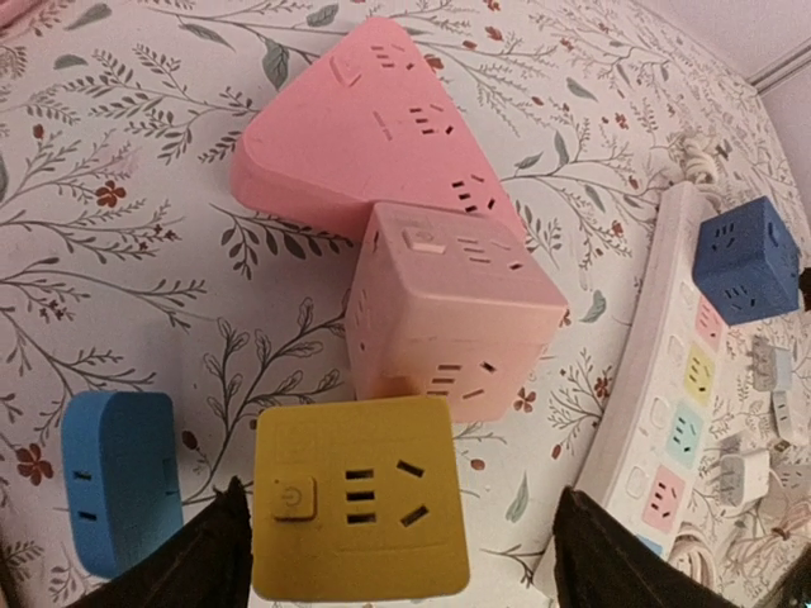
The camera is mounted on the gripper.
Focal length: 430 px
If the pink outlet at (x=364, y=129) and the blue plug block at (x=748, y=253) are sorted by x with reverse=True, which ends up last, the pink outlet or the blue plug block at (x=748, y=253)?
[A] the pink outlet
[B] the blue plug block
[A] the pink outlet
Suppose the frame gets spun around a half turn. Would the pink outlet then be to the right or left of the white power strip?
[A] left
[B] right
[B] right
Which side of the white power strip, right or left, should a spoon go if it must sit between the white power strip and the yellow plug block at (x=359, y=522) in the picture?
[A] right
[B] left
[B] left
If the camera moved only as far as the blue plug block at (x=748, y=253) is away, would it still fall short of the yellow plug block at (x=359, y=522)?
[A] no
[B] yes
[A] no
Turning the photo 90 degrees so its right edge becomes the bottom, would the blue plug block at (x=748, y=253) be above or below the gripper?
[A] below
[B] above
[A] below
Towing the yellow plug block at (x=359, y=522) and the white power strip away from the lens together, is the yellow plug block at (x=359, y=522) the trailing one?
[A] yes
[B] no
[A] yes
